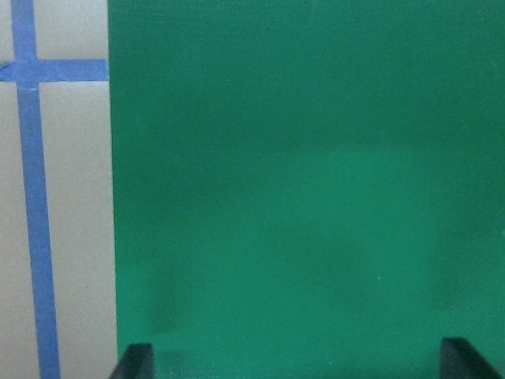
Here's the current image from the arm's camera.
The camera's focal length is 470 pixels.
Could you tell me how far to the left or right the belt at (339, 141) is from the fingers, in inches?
Right by 0.5 in.
